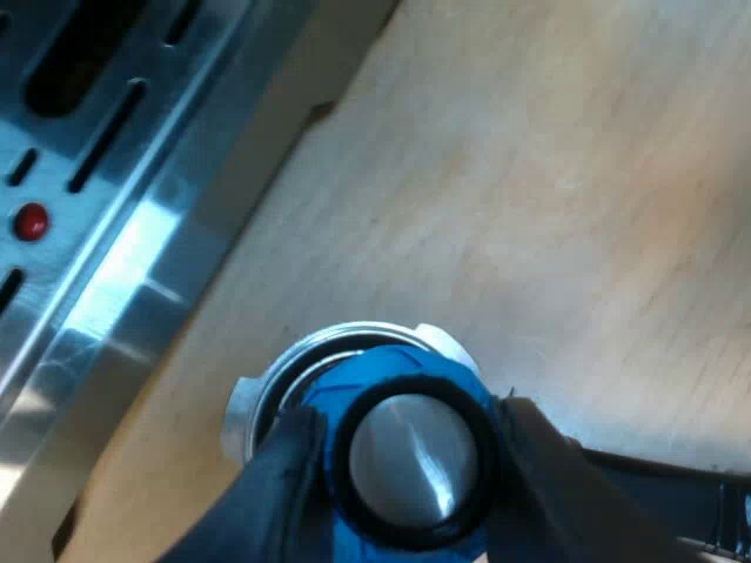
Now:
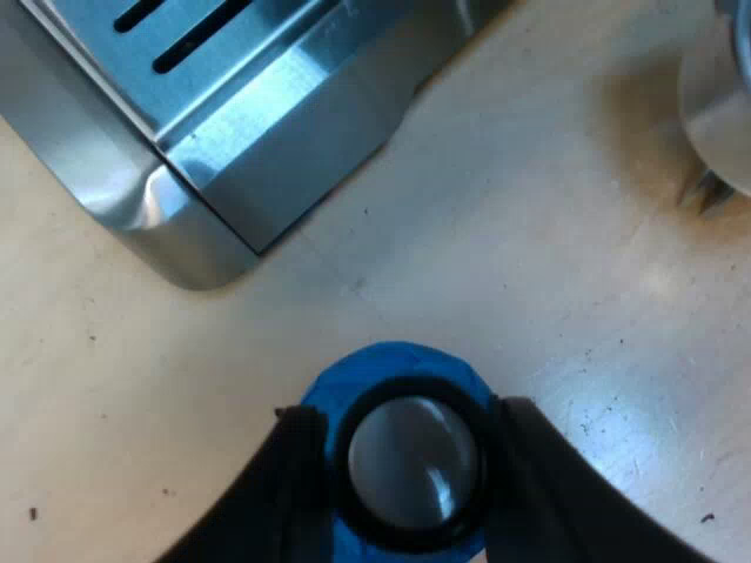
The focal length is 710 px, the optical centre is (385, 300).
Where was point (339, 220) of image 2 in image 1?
out of view
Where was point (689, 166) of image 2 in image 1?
hidden
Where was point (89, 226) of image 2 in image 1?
out of view
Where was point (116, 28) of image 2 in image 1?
out of view
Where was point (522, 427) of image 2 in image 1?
on the gripper
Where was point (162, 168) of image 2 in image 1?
out of view
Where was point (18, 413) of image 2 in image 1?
out of view
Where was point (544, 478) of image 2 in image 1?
on the gripper
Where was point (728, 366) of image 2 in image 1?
out of view
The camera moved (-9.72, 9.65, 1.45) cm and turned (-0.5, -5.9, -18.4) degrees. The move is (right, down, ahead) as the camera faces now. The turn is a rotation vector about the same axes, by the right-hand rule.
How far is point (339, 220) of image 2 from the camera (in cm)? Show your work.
In image 1: out of view, so can't triangulate
Depth: about 22.2 cm
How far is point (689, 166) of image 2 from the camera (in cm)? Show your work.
In image 1: hidden, so can't triangulate
Depth: about 21.9 cm
